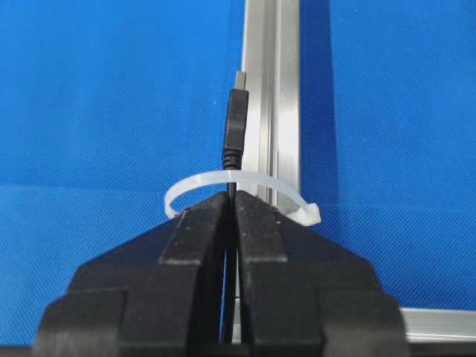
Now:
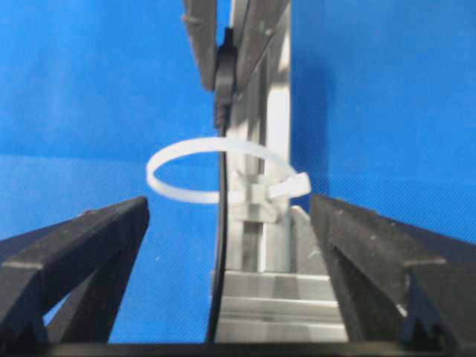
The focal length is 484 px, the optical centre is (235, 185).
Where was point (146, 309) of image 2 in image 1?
hidden
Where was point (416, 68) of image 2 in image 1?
[420, 102]
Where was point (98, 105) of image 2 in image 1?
[116, 141]
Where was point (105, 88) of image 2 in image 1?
[123, 124]
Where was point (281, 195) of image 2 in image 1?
hidden
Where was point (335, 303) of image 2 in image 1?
hidden
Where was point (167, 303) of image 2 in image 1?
hidden
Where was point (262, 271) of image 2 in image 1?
hidden
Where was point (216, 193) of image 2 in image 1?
hidden
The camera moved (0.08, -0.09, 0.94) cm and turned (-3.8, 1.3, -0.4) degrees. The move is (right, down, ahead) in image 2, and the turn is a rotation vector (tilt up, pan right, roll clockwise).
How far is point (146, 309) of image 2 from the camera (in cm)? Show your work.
Match in image 1: hidden, so can't triangulate
Estimated depth ≈ 20.5 cm
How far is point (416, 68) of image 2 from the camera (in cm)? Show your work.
Match in image 1: (420, 102)
Lens distortion: small
Without the rotation = (420, 102) rotated by (3.8, -1.3, 0.4) degrees = (411, 71)
Parallax in x = 411 - 416 = -5 px, too small to triangulate
Estimated depth ≈ 25.9 cm
